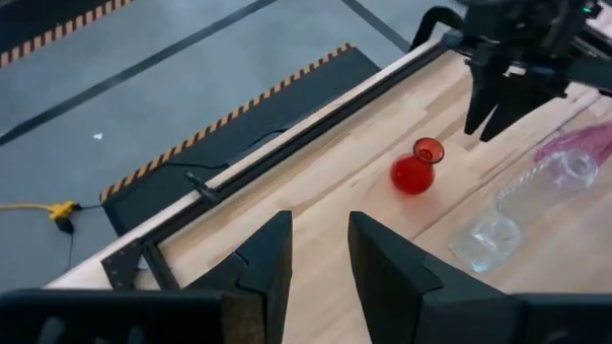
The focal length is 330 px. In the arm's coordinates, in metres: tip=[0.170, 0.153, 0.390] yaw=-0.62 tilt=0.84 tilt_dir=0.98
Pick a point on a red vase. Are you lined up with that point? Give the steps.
Red vase: pixel (412, 166)
Going straight down, the gripper lands at: (315, 317)
Gap right in the image ≈ 0.152 m
Gap up in the image ≈ 0.200 m
Image right, in the arm's axes = (cos(yaw), sin(yaw)) = (cos(-0.62), sin(-0.62)) = (0.814, -0.581)
Image up, in the arm's axes = (-sin(yaw), cos(yaw)) = (0.581, 0.814)
Move = gap right × image right + gap up × image up = 0.152 × (0.814, -0.581) + 0.200 × (0.581, 0.814) = (0.240, 0.074) m
Target = tip + move = (0.170, 0.153) + (0.240, 0.074) = (0.410, 0.227) m
Distance to move = √(0.240² + 0.074²) = 0.251 m
Lined up (within 0.02 m)? 0.251 ≥ 0.02, so no
